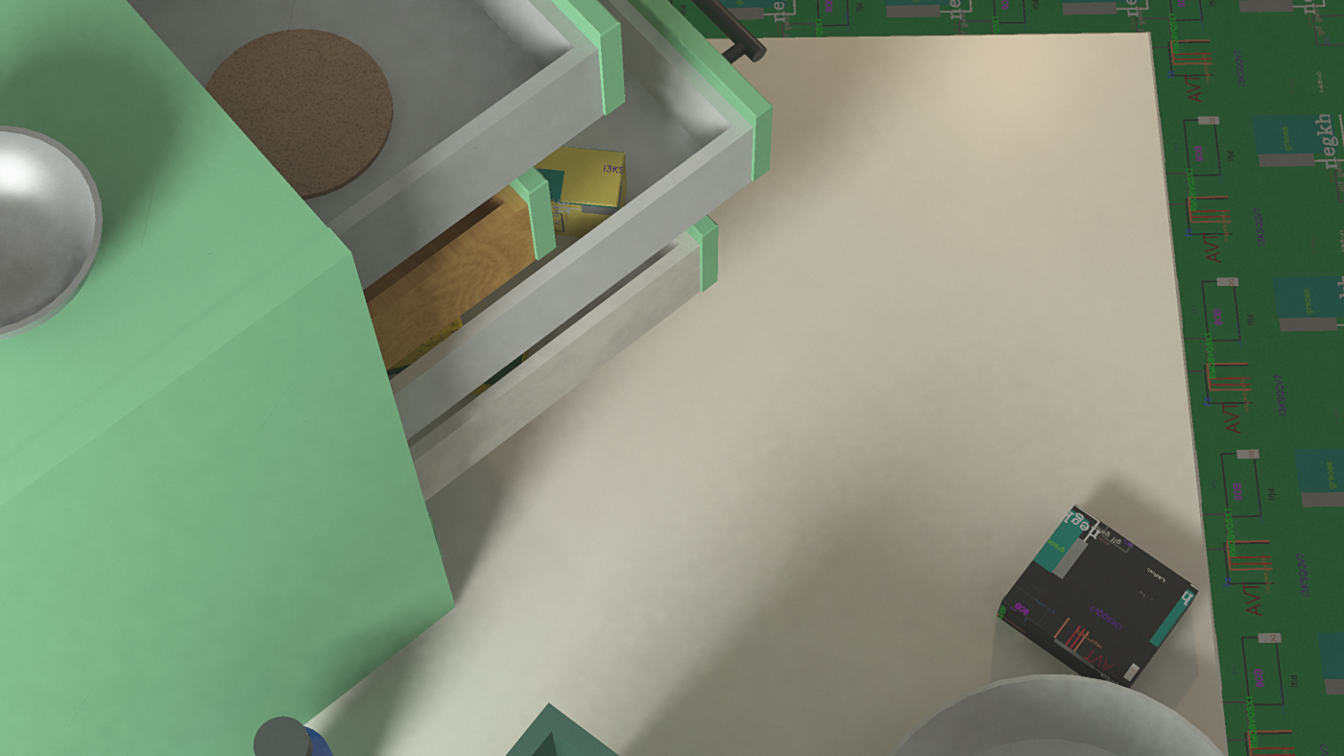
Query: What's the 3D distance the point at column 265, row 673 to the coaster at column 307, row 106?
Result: 0.34 m
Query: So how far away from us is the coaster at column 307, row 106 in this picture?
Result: 1.15 m
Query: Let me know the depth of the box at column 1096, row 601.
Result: 1.42 m
